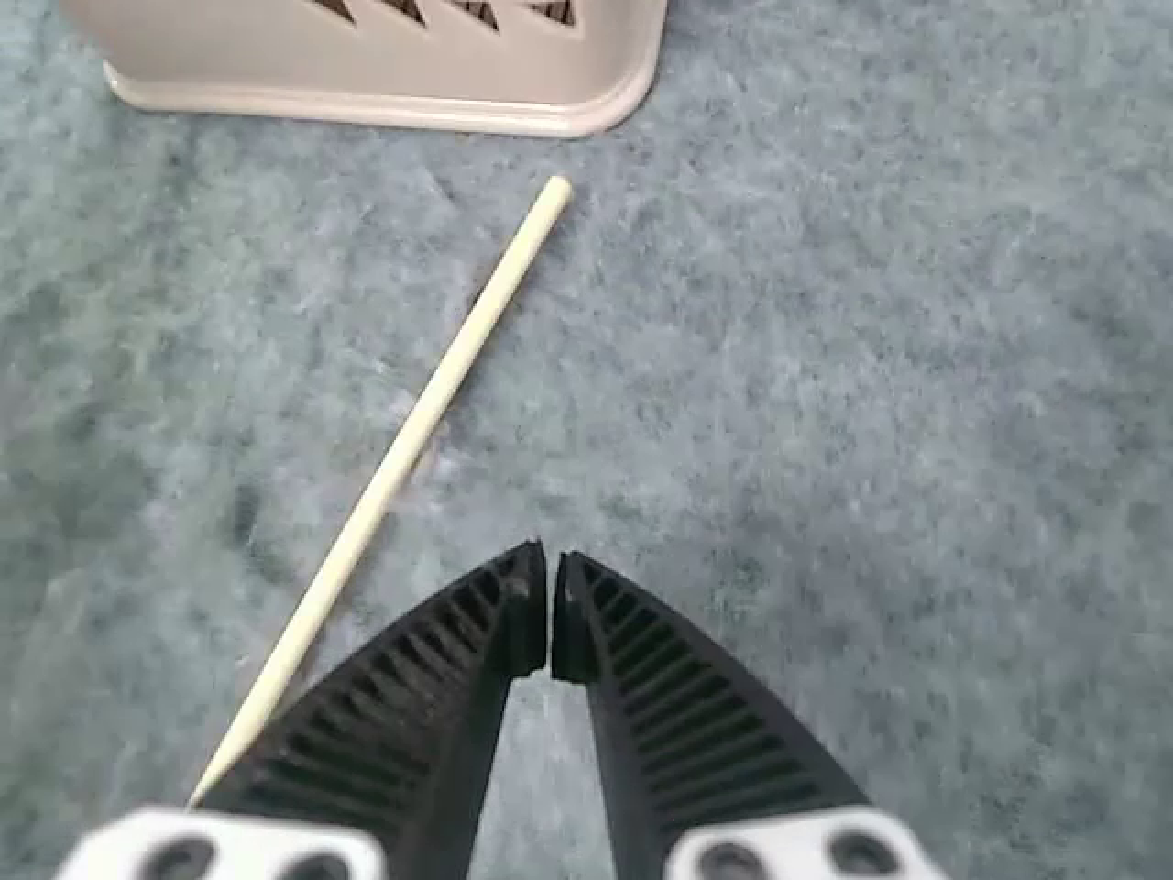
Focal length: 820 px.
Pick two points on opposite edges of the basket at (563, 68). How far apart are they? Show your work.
Real span: about 13.7 cm
Edge pixels: (107, 68), (653, 68)
Apparent span = 653 - 107 = 546 px
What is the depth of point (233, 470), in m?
0.182
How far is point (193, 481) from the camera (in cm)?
18.3
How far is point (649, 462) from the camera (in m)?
0.170
